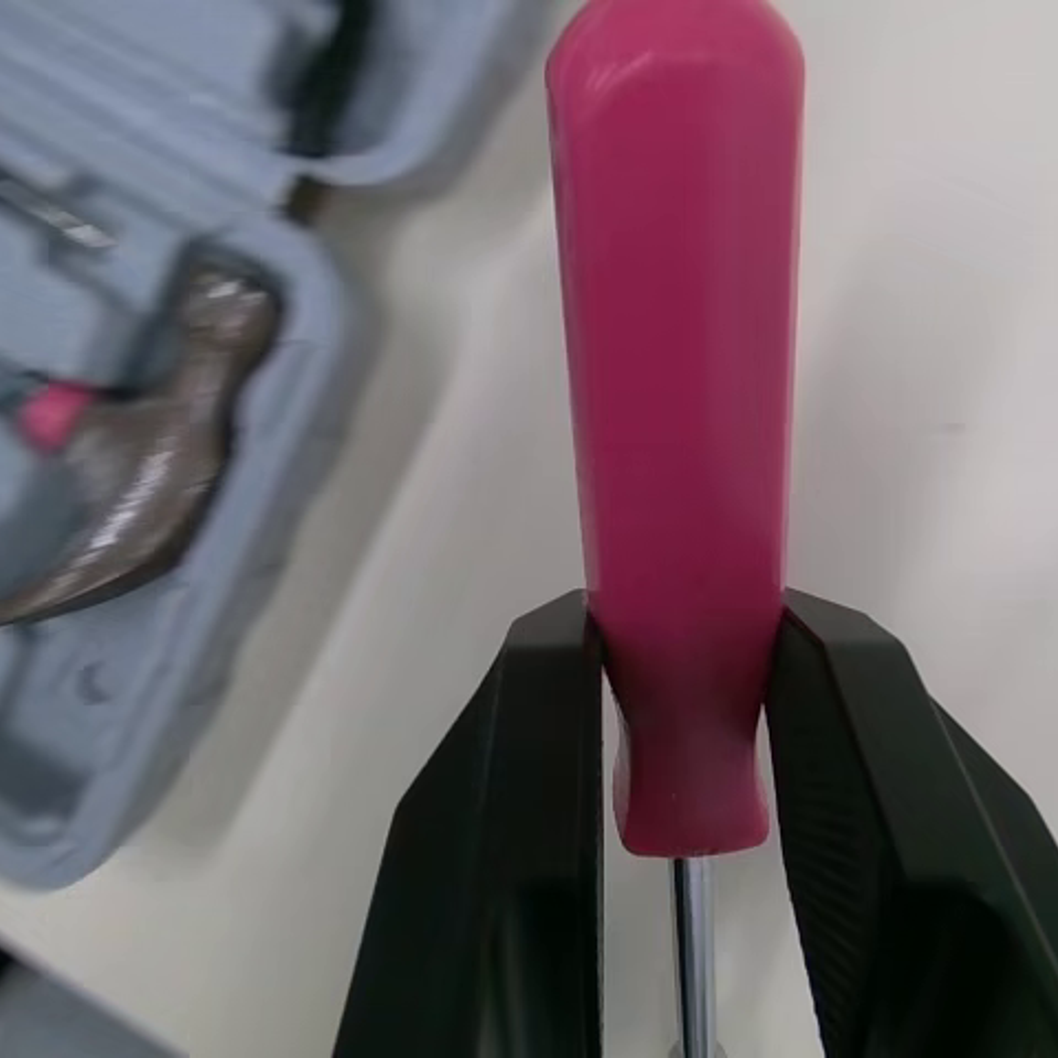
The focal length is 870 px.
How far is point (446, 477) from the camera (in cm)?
14.3
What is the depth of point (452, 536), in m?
0.143
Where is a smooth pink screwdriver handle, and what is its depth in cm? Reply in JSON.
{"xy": [673, 93], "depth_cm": 6.8}
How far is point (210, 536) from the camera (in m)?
0.135
